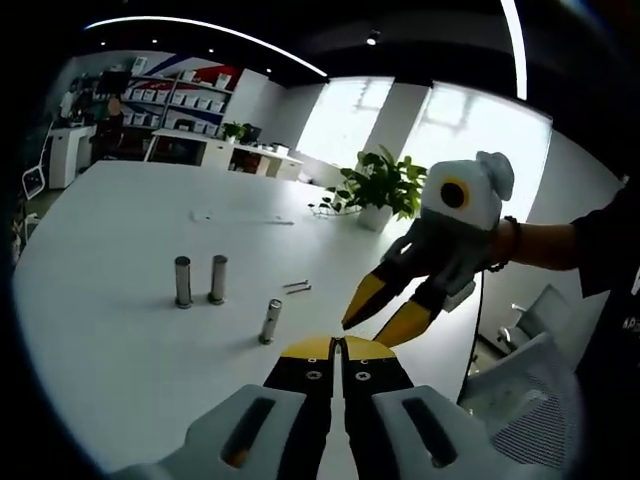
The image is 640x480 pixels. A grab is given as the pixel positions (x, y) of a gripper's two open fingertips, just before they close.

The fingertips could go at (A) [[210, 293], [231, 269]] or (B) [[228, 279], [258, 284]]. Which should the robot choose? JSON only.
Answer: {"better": "A", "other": "finger_hits_object"}

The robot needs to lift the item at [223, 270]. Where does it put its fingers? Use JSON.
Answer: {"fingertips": [[202, 277], [233, 281]]}

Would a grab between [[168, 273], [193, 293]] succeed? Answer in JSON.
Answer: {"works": true}

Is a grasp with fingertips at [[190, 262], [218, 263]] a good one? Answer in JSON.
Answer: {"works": false, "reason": "misses"}

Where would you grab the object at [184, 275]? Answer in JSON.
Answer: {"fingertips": [[167, 281], [198, 282]]}

